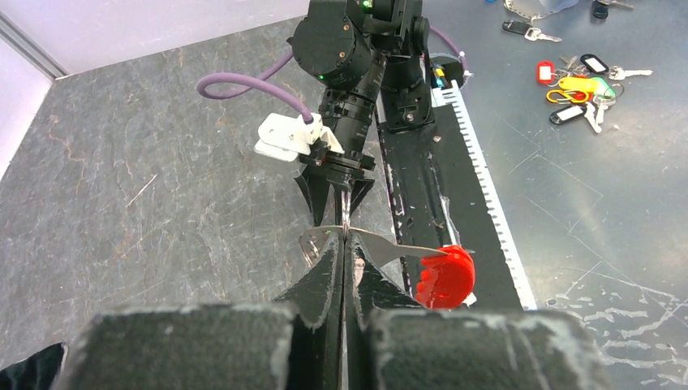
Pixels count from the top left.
Of point 389,266 and point 436,116, the one nearer the lens is point 389,266.
Measured in 3D, the distance from point 435,239 to point 389,266 is 6.5 cm.
The z-distance from the camera to point 271,217 is 48.8 cm.
Comparing point 435,239 with point 70,255, the nearer to the camera is point 435,239.
From the lens, point 214,286 is about 45.2 cm away.
Measured from the camera, point 654,20 is 52.8 cm away.
